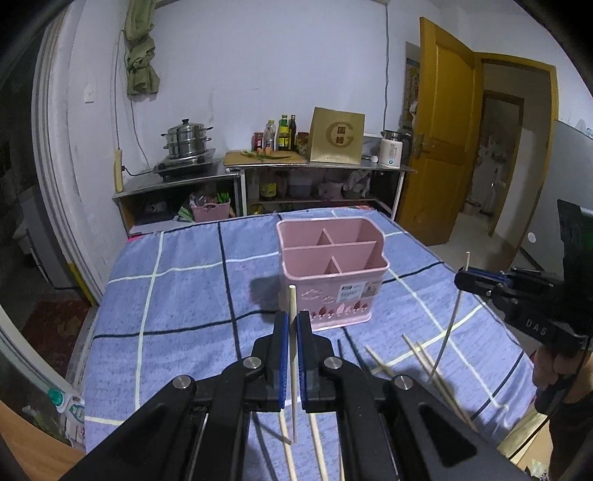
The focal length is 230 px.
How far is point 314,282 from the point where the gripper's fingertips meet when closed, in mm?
151

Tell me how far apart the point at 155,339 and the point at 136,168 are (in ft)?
4.554

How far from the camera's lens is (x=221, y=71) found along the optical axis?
1.058 metres

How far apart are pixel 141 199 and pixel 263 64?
1185mm

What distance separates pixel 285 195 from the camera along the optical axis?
5.124 ft

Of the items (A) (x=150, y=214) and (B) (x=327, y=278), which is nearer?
(B) (x=327, y=278)

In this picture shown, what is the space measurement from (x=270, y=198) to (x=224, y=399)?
1.556 m

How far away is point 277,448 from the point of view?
192 millimetres

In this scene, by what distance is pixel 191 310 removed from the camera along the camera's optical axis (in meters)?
0.352

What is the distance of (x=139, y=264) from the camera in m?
0.436

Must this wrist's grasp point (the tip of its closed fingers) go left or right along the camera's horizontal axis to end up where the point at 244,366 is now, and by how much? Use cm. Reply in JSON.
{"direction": "left", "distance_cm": 1.8}

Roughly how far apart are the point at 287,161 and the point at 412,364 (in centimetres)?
109.5

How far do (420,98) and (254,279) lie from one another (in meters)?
1.552

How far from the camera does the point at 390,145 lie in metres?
1.167

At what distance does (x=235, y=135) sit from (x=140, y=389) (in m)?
1.536

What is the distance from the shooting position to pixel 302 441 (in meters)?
0.201

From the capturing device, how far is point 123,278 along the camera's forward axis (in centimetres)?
39.9

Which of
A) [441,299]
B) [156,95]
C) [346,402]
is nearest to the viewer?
[346,402]

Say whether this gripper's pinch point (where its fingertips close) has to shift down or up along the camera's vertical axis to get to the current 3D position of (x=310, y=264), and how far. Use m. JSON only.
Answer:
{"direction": "up", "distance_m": 0.027}

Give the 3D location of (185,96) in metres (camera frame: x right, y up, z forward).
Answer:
(-0.723, 1.080, 1.099)

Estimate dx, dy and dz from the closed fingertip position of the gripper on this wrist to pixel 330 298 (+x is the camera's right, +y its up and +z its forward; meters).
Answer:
(0.049, -0.019, 0.174)

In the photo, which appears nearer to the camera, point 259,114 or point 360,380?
point 360,380

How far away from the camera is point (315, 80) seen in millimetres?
1217

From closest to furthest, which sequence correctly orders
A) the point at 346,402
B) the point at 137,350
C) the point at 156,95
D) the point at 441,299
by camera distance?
the point at 346,402, the point at 137,350, the point at 441,299, the point at 156,95

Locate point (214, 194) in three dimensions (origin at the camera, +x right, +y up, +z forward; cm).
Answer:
(-44.2, 35.8, 116.7)

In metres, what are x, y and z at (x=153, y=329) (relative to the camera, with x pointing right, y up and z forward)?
(-0.230, -0.115, 0.310)

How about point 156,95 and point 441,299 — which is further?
point 156,95
